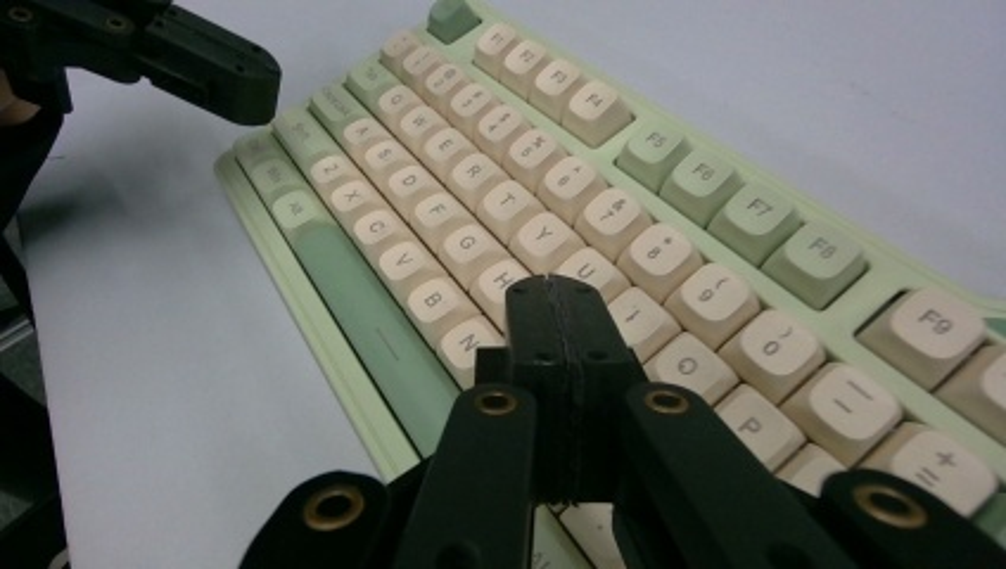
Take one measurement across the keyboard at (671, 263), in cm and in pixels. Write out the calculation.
True size ≈ 22.5 cm
Edge pixels: (242, 219), (978, 296)
Apparent size = √((978 − 242)² + (296 − 219)²) = 740 px
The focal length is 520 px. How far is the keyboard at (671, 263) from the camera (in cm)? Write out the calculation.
Depth = focal length × true size / apparent size = 520 × 22.5 / 740 = 15.8 cm
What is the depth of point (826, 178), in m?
0.18
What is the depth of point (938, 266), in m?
0.16
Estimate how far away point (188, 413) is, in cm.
17.8
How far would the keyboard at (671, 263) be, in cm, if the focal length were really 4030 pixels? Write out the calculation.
Depth = focal length × true size / apparent size = 4030 × 22.5 / 740 = 122.5 cm
